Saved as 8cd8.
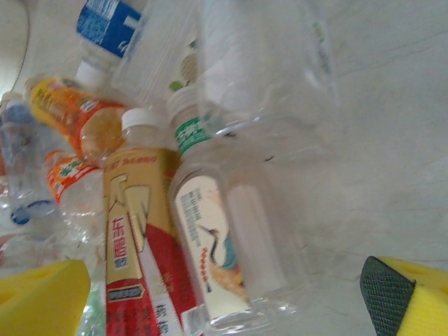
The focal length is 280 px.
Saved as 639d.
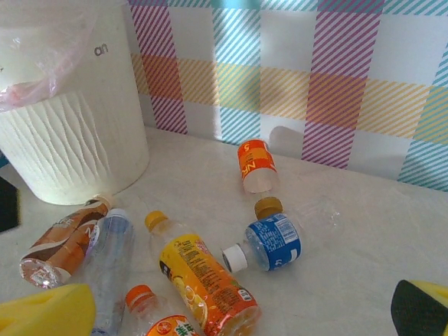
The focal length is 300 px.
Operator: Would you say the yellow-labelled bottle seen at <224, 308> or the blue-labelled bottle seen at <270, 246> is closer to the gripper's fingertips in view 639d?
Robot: the yellow-labelled bottle
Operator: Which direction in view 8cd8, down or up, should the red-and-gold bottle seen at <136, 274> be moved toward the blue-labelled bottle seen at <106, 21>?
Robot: up
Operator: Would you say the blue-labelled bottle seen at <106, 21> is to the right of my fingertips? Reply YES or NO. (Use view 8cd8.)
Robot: NO
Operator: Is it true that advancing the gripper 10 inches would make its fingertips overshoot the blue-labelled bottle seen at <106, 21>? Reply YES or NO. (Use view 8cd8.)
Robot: YES
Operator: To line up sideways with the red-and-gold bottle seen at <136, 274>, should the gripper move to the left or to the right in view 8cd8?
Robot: left
